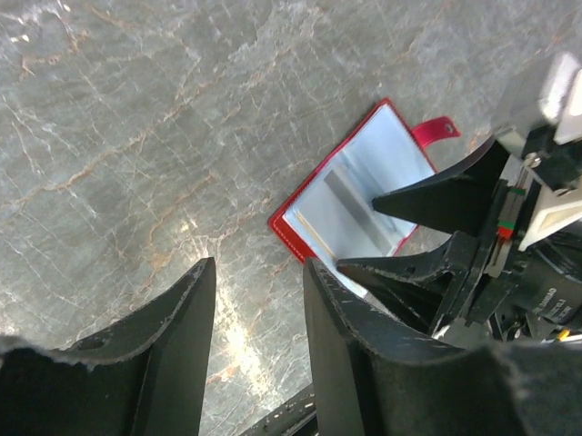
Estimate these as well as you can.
### distance camera the black housing near (550, 295)
Give it in cm. Roughly is fine. Just the number.
21

### As seen in the photo, which lies farther from the camera: the spot at (175, 410) or the spot at (513, 251)?
spot at (513, 251)

### What distance separates the spot at (184, 128) from the camera (cm)? Roughly is fine. Just the number.
26

### What's the depth to the spot at (576, 122) (cm)? Roughly is fine. Just the number.
15

### depth from camera for the spot at (2, 125)
Give it in cm. Roughly is fine. Just the number.
21

### When you look at this picture and think about how far things are from the camera, which would you say is nearer, the spot at (191, 123) or the spot at (362, 89)?
spot at (191, 123)

### Report the point-to-point distance between the black housing near (550, 295) and the spot at (175, 410). Give it in cm. Roughly is fine. Just the number.
21

